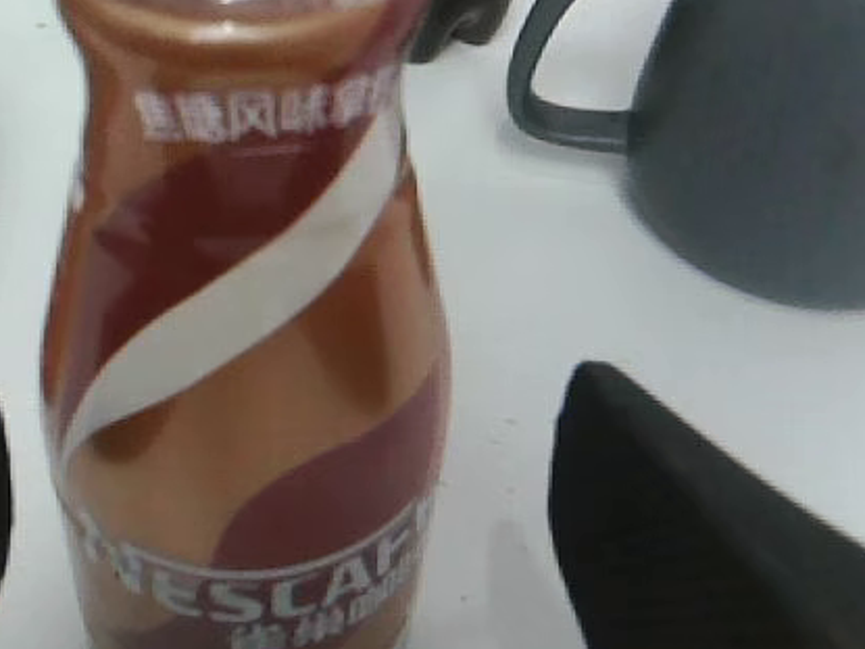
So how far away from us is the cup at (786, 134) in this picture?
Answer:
216 millimetres
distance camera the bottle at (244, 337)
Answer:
106 millimetres
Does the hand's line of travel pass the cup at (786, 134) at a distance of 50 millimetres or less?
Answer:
no
